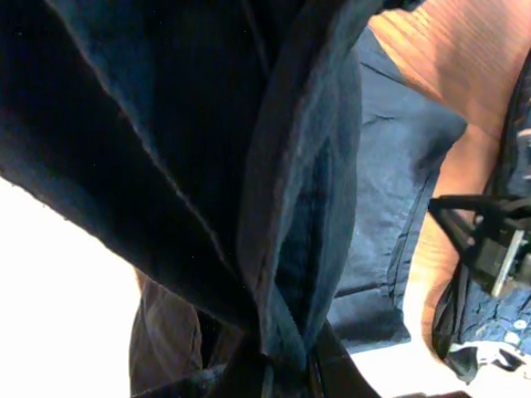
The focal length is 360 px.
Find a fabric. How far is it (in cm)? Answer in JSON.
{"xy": [412, 127], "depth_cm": 36.5}
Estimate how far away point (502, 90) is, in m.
0.453
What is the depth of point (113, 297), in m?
0.264
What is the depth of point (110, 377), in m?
0.278
